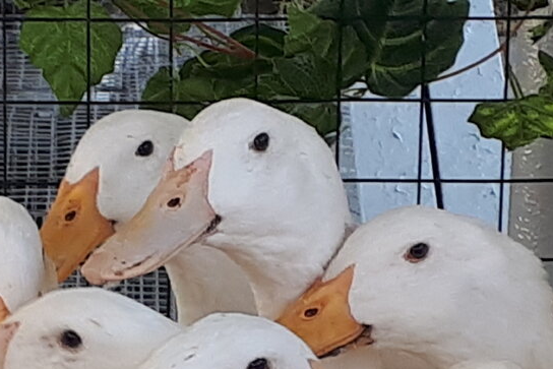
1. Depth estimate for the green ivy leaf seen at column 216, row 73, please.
That's 1.52m.
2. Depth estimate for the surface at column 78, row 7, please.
That's 1.51m.
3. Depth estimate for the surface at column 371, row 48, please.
That's 1.48m.
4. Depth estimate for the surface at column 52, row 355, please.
That's 1.23m.
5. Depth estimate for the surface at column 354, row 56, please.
That's 1.48m.
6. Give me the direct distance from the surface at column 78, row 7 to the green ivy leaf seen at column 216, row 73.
Approximately 0.08m.
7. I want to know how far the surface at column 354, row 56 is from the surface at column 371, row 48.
It comes to 0.01m.
